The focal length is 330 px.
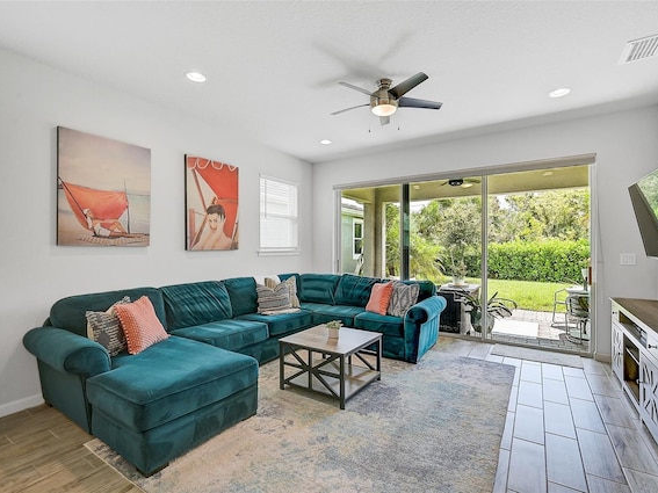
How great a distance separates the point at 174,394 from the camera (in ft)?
6.58

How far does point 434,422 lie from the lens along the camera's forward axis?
8.09 feet

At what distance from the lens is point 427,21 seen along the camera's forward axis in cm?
220

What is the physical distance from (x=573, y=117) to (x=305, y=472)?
14.9ft

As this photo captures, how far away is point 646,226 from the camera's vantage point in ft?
9.56

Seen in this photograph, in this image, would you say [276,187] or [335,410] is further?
[276,187]

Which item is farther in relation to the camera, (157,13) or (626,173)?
(626,173)

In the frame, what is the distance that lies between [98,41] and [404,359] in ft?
13.0

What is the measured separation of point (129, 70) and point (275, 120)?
155 cm

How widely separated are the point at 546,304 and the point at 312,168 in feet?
14.0

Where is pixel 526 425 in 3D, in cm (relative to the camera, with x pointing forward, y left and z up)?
(243, -146, -132)

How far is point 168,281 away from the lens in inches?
148

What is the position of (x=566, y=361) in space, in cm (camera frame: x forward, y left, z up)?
(373, -270, -130)

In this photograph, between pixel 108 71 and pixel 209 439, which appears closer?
pixel 209 439

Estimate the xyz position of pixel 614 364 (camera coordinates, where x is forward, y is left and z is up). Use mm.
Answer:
(3207, -2791, -1156)

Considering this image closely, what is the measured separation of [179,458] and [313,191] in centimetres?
473

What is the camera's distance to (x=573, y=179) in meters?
4.10

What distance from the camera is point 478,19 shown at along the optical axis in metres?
2.17

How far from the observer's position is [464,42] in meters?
2.43

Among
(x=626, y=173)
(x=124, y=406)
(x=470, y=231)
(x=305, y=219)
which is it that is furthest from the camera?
(x=305, y=219)

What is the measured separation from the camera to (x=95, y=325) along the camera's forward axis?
8.44 ft

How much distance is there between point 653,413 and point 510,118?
10.3 ft

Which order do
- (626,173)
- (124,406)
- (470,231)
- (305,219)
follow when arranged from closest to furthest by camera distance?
1. (124,406)
2. (626,173)
3. (470,231)
4. (305,219)
